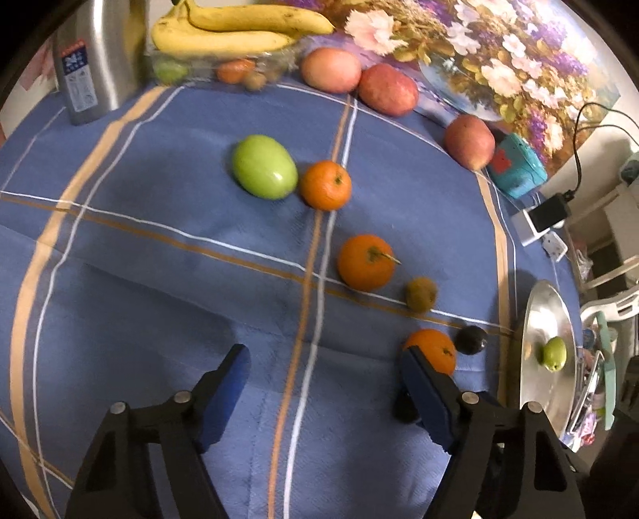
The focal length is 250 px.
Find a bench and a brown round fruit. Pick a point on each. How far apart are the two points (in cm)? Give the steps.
Bench: at (160, 280), depth ~ 12.6 cm
Brown round fruit: at (421, 294), depth ~ 16.0 cm
Difference across the image ~ 16.8 cm
Depth difference = 16.0 - 12.6 = 3.4 cm
Distance = sqrt(difference across the image**2 + depth difference**2) = sqrt(16.8**2 + 3.4**2) = 17.1 cm
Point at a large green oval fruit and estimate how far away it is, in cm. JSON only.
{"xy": [264, 172], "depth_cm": 14.2}
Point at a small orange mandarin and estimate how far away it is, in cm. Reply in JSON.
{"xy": [326, 185], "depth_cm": 15.7}
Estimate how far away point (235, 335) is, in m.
0.132
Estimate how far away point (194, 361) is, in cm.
12.0
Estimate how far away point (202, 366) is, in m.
0.120
